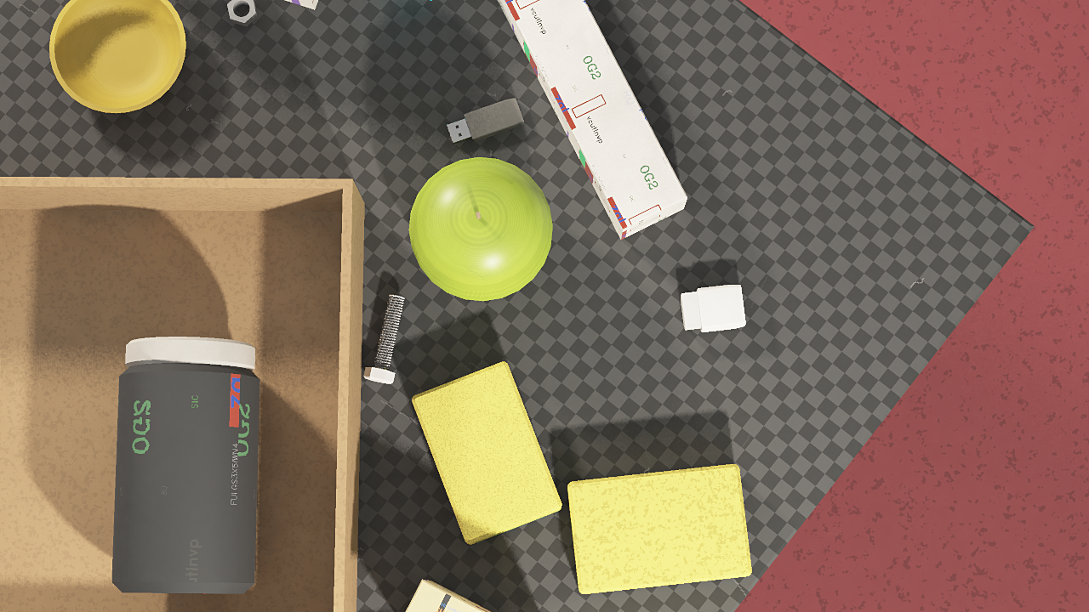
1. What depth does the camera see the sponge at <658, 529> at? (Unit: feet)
4.0 feet
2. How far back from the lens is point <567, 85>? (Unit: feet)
4.1 feet
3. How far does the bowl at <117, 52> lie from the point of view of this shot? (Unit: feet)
4.2 feet
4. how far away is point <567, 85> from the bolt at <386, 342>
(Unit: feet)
0.6 feet
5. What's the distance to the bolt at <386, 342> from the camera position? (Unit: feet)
4.1 feet
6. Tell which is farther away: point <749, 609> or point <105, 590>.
point <749, 609>
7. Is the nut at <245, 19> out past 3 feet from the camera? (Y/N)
Y
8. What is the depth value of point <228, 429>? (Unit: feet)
3.9 feet
